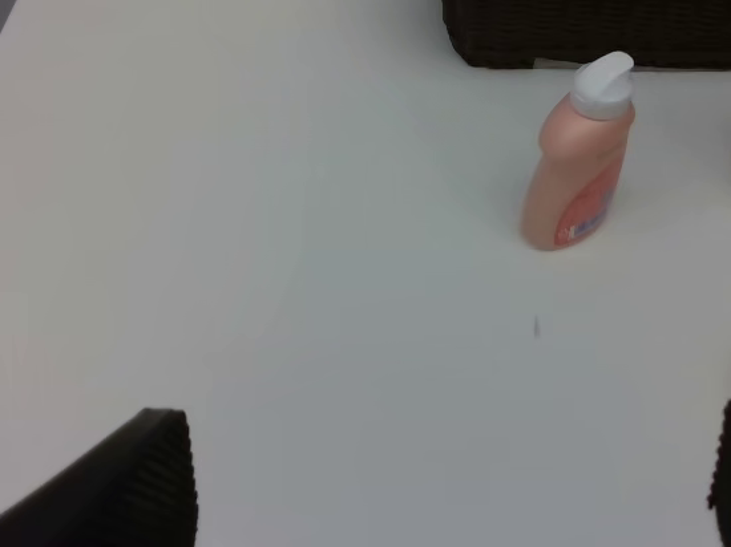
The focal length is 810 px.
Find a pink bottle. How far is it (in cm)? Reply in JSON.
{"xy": [578, 161], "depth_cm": 40.9}
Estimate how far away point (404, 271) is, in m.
0.454
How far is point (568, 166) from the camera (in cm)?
41.2
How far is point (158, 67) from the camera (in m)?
0.560
